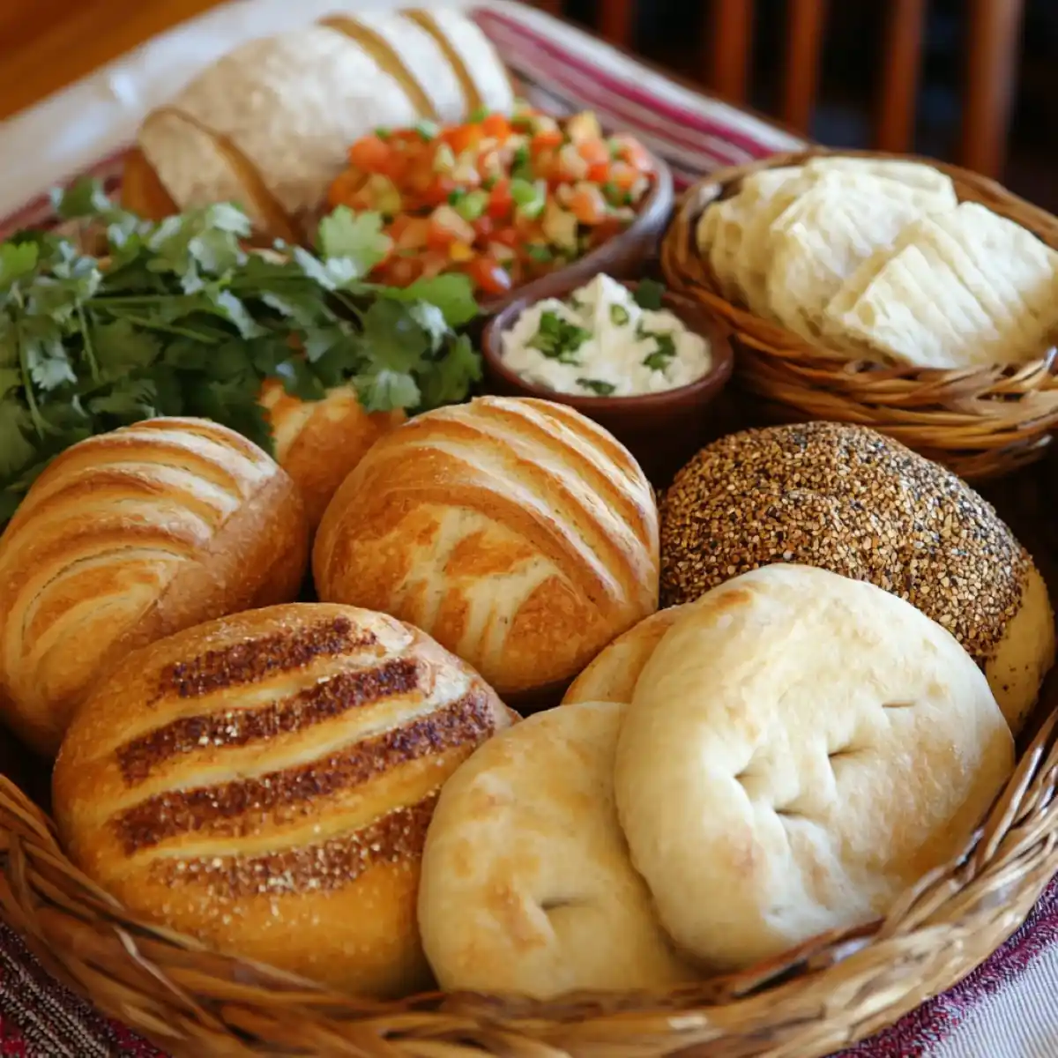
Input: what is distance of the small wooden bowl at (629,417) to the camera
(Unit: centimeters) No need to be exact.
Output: 61
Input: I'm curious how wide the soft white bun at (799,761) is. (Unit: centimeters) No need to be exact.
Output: 10
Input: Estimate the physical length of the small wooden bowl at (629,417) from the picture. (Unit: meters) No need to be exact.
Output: 0.08
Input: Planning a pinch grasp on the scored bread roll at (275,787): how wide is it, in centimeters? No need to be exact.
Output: 12
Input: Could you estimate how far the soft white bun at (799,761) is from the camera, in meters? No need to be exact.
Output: 0.46
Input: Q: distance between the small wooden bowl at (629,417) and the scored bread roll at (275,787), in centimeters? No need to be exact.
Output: 21
